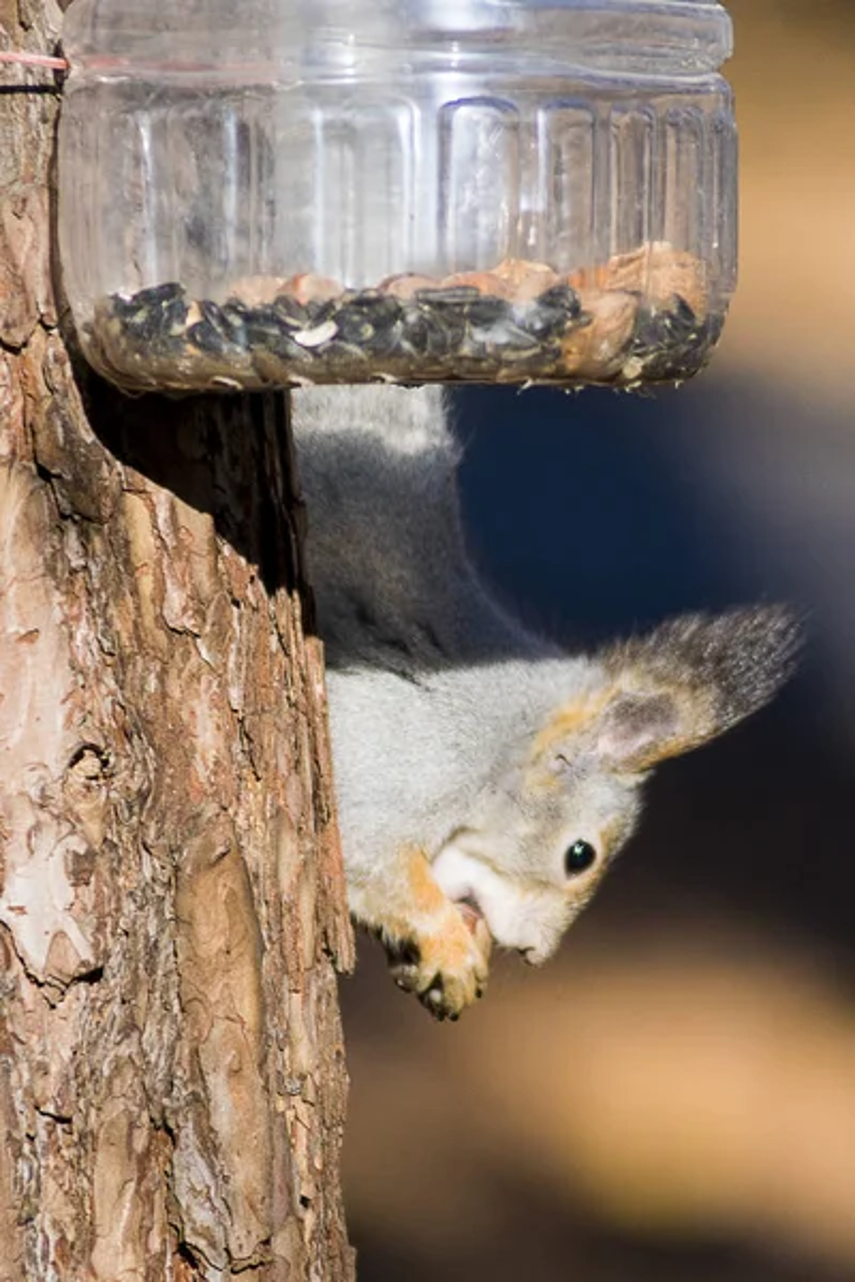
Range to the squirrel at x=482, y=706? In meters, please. 0.780 meters
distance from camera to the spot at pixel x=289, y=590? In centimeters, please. 64.1 centimeters
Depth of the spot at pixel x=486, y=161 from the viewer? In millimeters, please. 565 millimeters
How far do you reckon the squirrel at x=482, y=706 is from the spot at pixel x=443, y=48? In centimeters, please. 24.4 centimeters
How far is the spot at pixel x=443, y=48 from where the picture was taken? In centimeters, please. 56.5 centimeters
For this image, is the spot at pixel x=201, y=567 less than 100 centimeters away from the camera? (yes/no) Yes
